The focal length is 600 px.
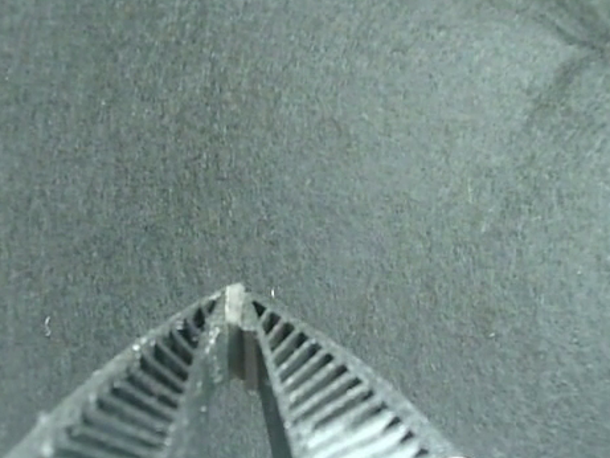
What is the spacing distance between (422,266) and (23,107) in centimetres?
12.9

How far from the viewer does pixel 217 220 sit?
17.5 centimetres

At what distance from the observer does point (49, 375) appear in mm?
163

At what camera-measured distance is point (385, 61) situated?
0.591ft

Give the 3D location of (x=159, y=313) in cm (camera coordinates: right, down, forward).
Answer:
(-4.0, 2.3, 16.6)

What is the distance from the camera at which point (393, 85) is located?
17.8 centimetres

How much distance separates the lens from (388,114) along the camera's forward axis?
0.18 meters

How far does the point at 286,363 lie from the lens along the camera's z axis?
0.343 feet

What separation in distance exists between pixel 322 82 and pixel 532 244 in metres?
0.07

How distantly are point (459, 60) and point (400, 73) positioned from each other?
0.02 meters

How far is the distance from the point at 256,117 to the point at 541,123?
0.08m

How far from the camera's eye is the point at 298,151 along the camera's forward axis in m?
0.17

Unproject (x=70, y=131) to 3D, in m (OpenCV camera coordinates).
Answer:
(-0.071, -0.030, 0.181)

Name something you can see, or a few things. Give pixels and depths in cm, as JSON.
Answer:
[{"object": "counter", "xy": [410, 113], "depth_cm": 17.5}]

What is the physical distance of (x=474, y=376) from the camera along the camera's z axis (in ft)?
0.51
